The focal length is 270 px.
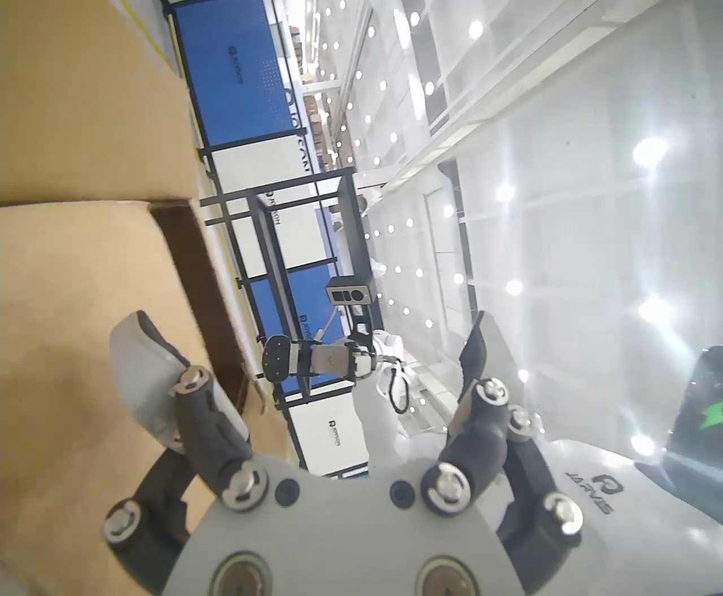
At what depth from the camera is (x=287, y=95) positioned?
265.4cm

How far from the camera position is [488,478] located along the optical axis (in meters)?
0.063

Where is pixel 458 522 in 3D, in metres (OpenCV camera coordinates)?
(0.022, 0.043, 0.051)

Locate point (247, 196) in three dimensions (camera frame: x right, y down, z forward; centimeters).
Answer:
(-32.2, -34.9, 87.5)

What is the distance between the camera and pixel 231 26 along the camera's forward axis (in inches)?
95.72

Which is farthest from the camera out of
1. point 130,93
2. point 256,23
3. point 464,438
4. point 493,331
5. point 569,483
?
point 256,23

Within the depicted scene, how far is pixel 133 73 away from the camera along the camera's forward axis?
16.3 cm

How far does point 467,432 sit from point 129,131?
246 mm

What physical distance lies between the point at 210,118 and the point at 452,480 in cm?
347.5

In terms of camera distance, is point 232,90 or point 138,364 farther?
point 232,90

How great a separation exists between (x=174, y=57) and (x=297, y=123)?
1.306 m

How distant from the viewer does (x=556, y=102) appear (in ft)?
11.113

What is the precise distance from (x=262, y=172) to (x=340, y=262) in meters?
1.269

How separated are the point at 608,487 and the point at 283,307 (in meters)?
0.920

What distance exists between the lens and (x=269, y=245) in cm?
99.5

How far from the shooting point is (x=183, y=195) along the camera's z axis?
261 millimetres

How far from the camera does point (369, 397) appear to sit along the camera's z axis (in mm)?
495

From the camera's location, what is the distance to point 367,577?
0.143 ft

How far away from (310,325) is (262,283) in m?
0.737

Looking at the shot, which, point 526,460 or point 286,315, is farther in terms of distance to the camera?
point 286,315

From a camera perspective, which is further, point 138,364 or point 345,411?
point 345,411

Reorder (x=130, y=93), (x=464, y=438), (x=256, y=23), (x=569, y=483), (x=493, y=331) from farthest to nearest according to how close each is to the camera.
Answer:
(x=256, y=23), (x=569, y=483), (x=130, y=93), (x=493, y=331), (x=464, y=438)

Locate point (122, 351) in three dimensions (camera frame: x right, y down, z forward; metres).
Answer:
(-0.067, 0.015, 0.079)
